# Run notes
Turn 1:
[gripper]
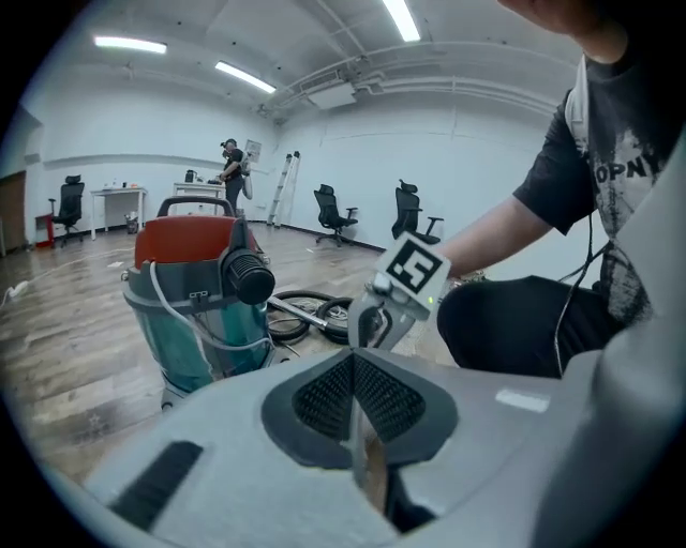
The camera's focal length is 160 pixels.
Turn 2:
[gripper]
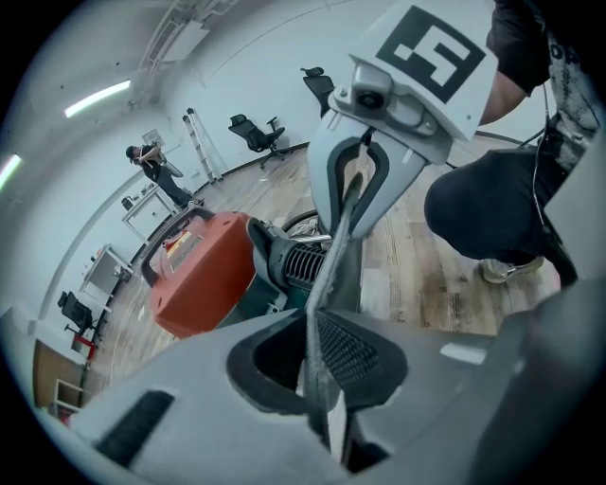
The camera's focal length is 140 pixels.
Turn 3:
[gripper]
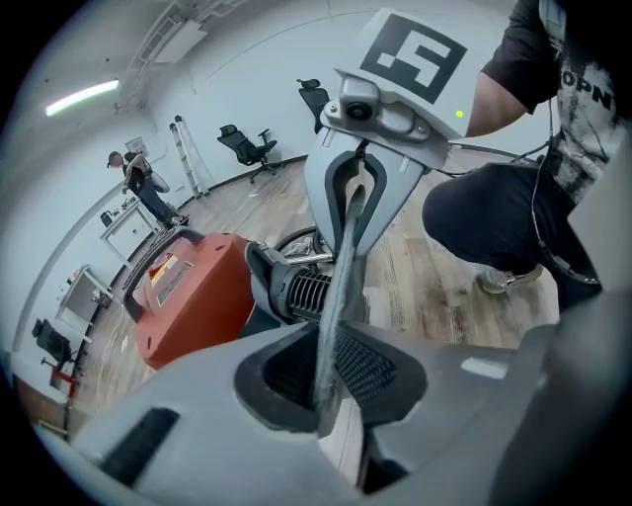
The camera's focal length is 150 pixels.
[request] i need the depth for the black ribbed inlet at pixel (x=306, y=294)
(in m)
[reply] around 0.13 m
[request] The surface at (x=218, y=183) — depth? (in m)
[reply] around 2.77 m
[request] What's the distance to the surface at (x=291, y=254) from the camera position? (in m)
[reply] around 0.67 m
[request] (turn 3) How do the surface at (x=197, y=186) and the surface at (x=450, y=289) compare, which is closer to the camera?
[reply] the surface at (x=450, y=289)
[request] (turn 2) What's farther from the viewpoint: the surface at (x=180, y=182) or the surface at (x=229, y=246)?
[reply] the surface at (x=180, y=182)
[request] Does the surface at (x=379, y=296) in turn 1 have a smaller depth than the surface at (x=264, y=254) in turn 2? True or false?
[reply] false
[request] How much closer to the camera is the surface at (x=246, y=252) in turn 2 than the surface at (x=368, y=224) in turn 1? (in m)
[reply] 2.50 m
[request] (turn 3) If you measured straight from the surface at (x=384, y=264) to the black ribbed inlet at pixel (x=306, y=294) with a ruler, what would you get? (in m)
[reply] around 0.49 m
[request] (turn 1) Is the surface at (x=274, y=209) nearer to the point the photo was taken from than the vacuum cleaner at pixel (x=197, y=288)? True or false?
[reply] false
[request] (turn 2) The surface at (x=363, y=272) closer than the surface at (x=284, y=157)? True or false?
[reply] true
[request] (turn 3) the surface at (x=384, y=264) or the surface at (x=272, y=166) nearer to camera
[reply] the surface at (x=384, y=264)
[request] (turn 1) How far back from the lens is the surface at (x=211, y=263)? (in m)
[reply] around 0.19 m
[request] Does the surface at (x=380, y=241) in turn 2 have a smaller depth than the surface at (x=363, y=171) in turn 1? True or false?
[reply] true
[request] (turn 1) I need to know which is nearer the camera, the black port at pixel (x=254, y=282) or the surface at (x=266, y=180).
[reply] the black port at pixel (x=254, y=282)
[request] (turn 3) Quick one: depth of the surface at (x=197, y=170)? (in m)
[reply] around 2.45 m
